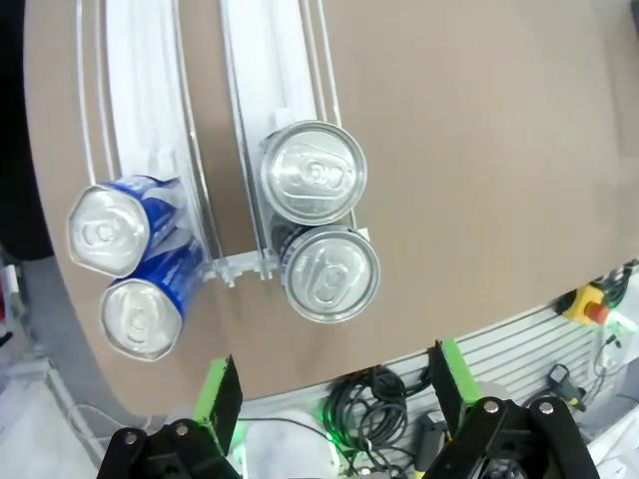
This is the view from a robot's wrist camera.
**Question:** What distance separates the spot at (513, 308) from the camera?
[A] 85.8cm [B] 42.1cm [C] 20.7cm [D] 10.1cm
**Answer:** B

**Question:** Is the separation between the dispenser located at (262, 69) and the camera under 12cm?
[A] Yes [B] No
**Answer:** B

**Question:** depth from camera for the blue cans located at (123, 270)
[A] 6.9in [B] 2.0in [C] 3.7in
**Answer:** A

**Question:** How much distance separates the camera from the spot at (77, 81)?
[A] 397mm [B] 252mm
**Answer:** B

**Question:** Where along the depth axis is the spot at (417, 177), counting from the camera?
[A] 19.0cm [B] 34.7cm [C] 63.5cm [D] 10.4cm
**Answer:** B

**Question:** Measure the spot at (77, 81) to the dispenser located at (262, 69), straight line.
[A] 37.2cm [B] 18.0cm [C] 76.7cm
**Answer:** B

